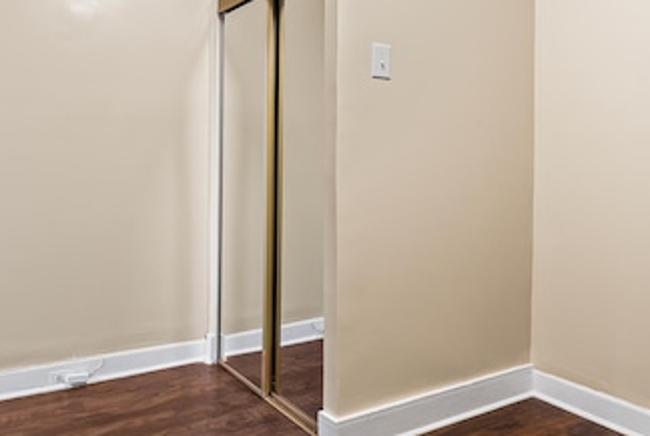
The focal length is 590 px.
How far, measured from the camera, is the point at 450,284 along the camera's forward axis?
2418 mm

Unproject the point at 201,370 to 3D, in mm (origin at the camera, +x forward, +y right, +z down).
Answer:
(3175, -597, 761)

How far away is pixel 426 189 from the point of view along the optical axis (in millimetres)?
2322

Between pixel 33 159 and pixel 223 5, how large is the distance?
45.4 inches

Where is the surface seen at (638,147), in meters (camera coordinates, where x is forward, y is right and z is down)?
(2.17, 1.23, -0.27)

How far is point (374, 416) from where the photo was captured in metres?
2.24

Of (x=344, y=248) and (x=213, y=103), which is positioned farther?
(x=213, y=103)

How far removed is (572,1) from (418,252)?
127 centimetres

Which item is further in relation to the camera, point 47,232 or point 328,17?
point 47,232

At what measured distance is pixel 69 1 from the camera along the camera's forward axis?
113 inches

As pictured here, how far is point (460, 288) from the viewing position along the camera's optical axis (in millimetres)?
2448

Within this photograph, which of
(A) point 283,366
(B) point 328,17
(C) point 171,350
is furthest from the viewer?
(C) point 171,350

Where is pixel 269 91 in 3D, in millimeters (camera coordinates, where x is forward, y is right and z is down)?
(2718, -234, -578)

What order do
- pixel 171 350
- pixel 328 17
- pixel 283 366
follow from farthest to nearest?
1. pixel 171 350
2. pixel 283 366
3. pixel 328 17

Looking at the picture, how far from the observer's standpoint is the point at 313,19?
237 centimetres

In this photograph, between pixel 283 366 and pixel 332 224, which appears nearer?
pixel 332 224

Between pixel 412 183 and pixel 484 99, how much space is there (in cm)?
53

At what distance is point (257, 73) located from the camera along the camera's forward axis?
9.32 ft

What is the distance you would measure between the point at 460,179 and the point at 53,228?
1882 mm

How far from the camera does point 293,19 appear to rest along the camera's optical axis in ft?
8.41

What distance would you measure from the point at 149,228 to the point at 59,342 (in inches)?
25.4

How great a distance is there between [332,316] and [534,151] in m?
1.21

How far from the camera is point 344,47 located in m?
2.11
